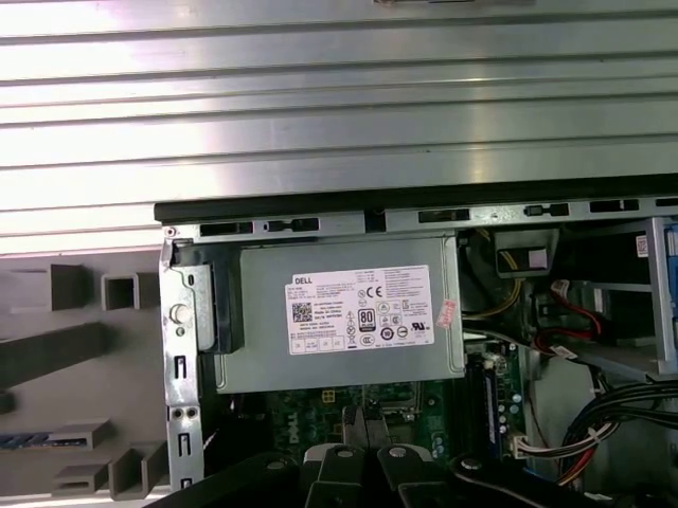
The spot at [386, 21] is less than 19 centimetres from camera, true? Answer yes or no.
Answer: No
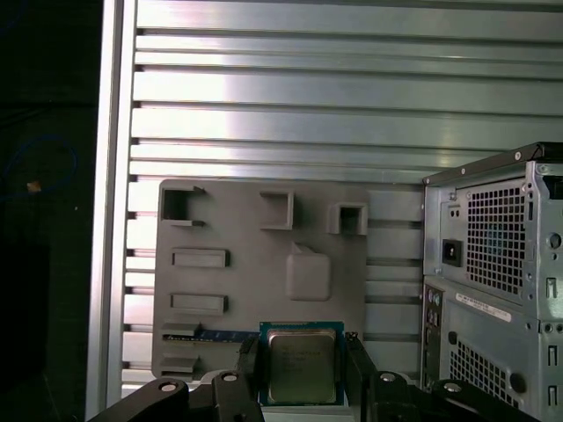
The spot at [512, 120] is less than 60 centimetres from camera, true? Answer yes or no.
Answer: Yes
